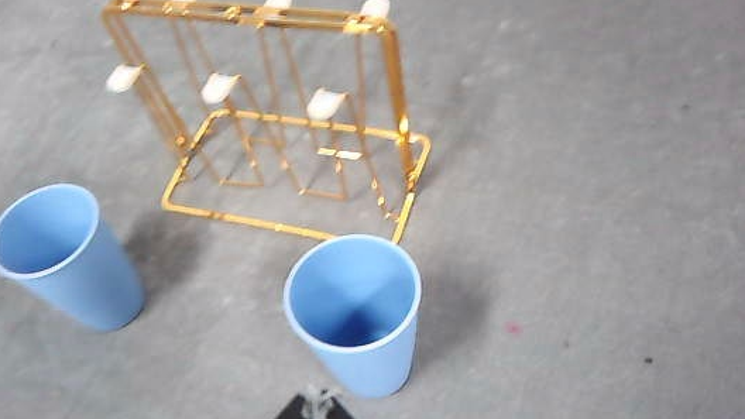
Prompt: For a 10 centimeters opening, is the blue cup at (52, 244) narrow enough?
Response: Yep

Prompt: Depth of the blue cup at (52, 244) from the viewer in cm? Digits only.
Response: 51.3

